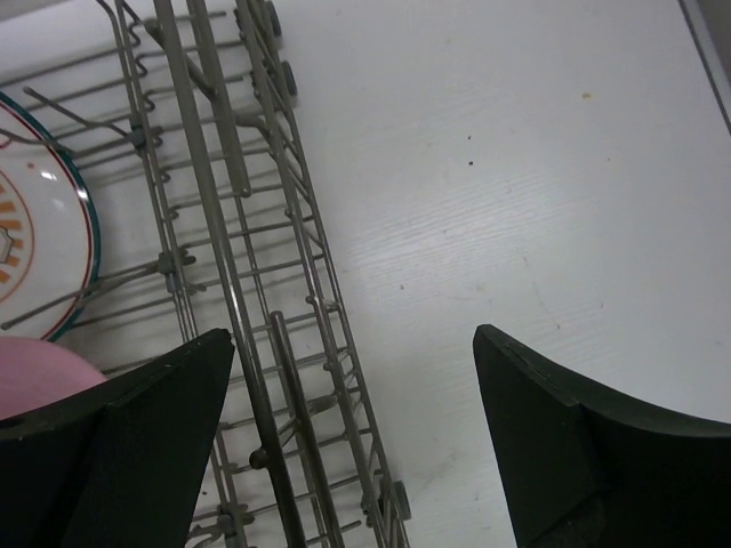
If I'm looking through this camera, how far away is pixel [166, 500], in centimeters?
10.0 centimeters
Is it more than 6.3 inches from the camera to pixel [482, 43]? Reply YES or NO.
YES
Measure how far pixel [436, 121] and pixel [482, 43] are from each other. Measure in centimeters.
7.6 centimeters
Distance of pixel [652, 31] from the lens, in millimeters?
362 millimeters
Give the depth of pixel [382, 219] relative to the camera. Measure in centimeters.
35.6 centimeters
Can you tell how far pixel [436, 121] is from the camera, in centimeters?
36.2 centimeters
